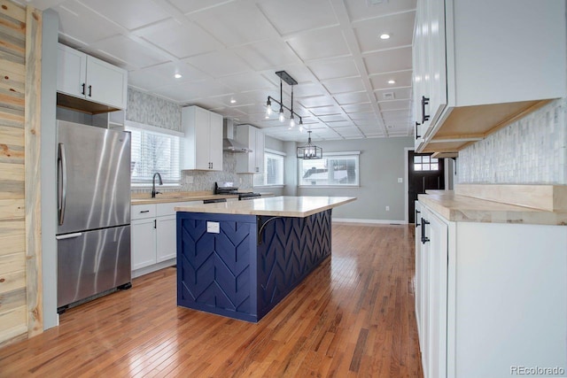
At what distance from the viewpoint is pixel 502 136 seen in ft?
5.18

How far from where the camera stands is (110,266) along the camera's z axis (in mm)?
2875

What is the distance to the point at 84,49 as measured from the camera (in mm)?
2852

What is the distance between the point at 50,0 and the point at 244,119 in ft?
13.0

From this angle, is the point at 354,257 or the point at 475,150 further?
the point at 354,257

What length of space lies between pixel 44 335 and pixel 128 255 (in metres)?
1.04

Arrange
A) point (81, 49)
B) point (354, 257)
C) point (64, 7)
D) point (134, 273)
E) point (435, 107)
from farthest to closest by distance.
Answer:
point (354, 257)
point (134, 273)
point (81, 49)
point (64, 7)
point (435, 107)

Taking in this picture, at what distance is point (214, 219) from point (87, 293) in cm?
145

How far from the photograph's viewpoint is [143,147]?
13.8 feet

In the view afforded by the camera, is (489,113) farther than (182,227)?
No

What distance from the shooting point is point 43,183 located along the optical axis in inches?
86.4

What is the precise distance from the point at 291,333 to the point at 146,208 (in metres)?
2.34

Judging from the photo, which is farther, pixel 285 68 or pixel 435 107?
pixel 285 68

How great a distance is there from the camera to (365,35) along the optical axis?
2588 mm

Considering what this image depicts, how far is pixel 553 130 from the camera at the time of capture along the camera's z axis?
41.2 inches

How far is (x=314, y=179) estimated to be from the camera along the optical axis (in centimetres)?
876

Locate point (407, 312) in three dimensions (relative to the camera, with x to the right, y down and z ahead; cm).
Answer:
(104, 104, 243)

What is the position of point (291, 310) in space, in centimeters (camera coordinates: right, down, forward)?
(7, 105, 249)

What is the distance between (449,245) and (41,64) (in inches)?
112

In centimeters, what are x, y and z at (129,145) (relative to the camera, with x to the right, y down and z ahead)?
(-164, -46, 308)

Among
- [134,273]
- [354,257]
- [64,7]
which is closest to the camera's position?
[64,7]

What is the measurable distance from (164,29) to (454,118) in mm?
2403

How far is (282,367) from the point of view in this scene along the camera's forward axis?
1693 mm
